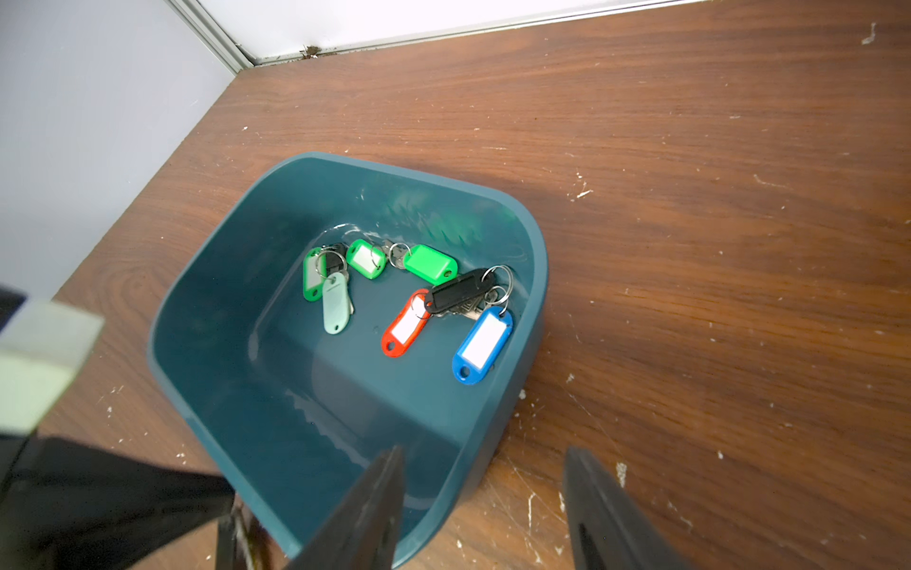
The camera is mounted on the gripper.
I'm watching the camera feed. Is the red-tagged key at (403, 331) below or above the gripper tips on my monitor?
Above.
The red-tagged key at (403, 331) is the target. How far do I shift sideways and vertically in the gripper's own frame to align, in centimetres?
Left by 4.6 cm, down by 3.6 cm.
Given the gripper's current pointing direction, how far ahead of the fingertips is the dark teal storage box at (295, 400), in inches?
Approximately 4.2 in.
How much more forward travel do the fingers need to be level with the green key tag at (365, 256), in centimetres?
Approximately 17.7 cm.
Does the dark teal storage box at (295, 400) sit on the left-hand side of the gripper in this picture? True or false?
True.
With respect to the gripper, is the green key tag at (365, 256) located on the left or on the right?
Left.
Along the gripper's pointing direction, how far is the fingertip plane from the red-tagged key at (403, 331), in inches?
Approximately 4.7 in.
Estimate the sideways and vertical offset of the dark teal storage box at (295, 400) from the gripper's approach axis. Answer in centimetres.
Left by 12.5 cm, down by 8.3 cm.
